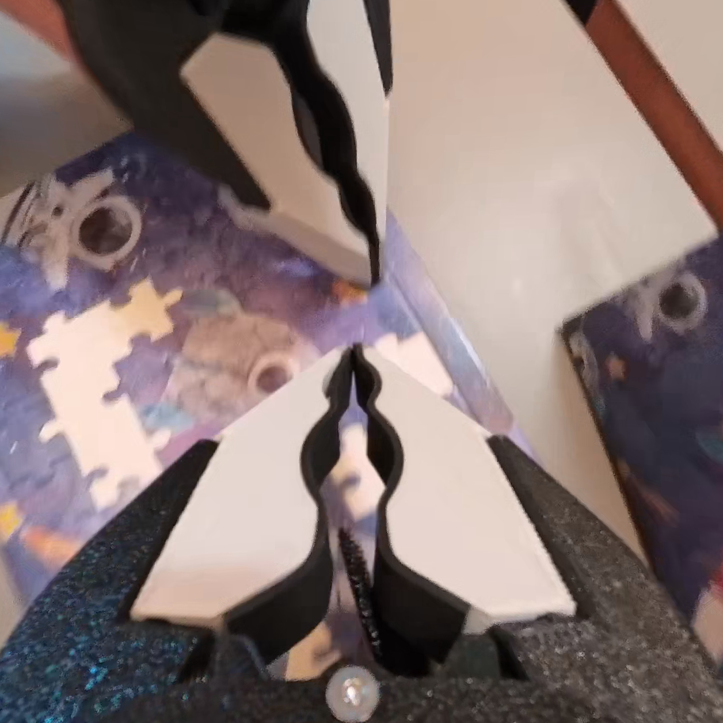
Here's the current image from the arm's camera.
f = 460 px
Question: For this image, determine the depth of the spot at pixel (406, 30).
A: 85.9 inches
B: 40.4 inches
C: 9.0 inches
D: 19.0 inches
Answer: C

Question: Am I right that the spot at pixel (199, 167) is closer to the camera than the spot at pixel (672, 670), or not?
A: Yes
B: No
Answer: B

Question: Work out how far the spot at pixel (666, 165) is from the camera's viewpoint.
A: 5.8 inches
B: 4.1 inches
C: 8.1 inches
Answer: C

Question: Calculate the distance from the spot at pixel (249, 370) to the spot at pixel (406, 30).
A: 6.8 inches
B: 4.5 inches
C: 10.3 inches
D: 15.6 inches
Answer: A

